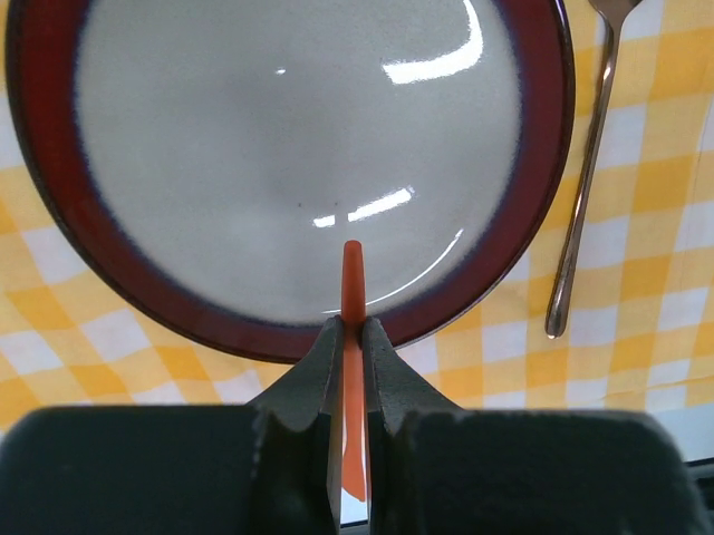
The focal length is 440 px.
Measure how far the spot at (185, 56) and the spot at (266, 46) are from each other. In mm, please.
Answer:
29
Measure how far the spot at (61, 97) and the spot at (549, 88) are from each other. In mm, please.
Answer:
179
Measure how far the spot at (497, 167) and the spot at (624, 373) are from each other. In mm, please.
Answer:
165
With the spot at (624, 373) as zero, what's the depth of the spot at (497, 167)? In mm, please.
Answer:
-76
